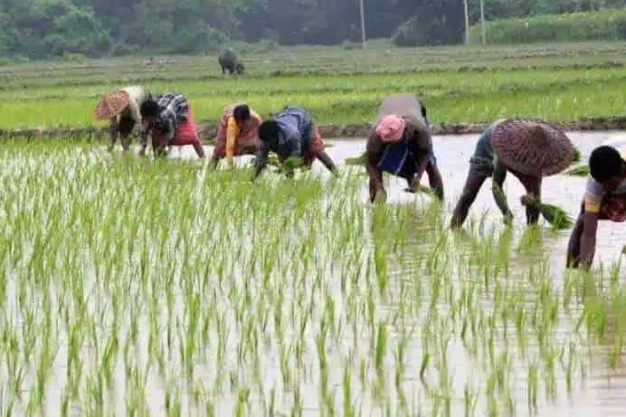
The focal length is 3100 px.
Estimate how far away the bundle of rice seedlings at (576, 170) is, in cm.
1982.8
